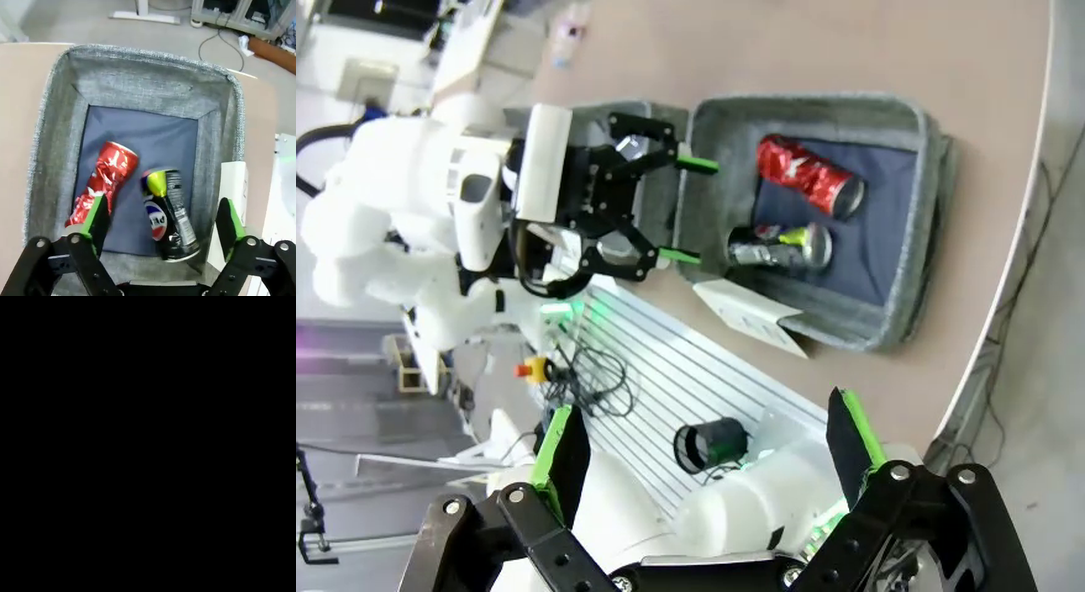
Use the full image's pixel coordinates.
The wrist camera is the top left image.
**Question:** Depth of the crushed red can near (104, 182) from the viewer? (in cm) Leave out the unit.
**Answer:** 26.0

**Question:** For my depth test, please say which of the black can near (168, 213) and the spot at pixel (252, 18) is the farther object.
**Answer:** spot at pixel (252, 18)

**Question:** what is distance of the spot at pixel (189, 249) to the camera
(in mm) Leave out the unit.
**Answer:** 243

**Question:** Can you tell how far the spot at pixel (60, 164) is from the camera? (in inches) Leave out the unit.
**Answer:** 11.4

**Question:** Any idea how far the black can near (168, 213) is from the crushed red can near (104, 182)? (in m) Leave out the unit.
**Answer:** 0.084

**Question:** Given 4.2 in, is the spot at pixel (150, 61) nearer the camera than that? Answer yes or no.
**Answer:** no

